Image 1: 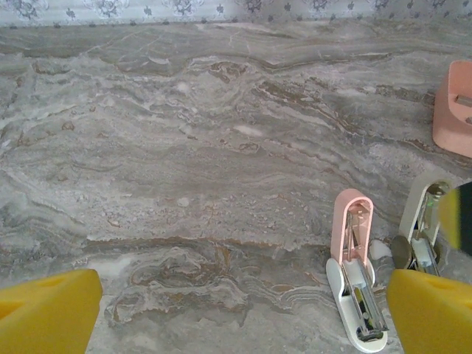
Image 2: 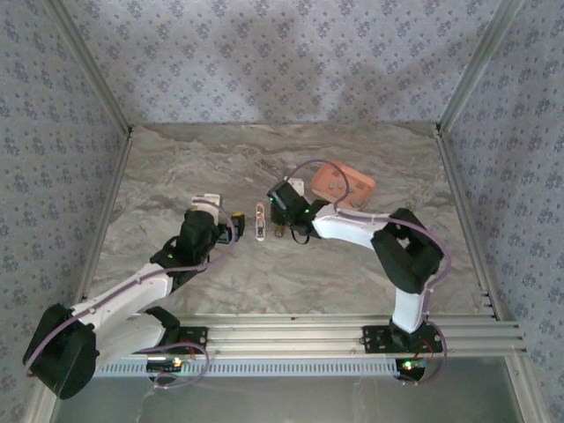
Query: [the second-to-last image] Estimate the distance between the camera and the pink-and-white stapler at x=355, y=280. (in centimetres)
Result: 21.3
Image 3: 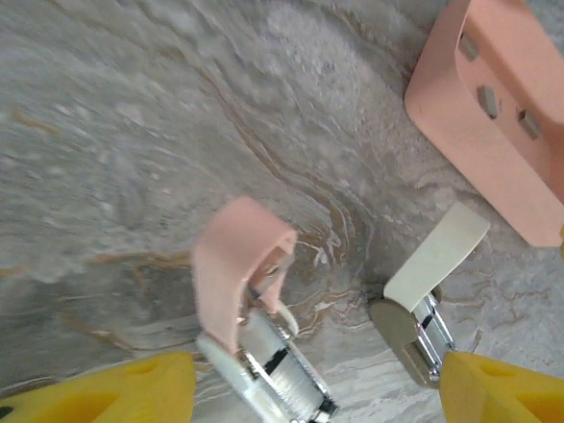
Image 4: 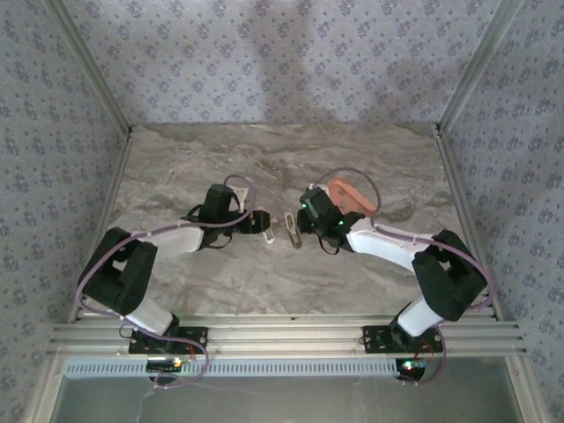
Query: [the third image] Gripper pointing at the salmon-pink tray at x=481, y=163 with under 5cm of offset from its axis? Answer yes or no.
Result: No
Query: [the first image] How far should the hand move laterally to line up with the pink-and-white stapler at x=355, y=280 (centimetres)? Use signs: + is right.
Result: +8.4
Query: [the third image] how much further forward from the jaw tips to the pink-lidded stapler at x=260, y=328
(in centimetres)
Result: 3.6
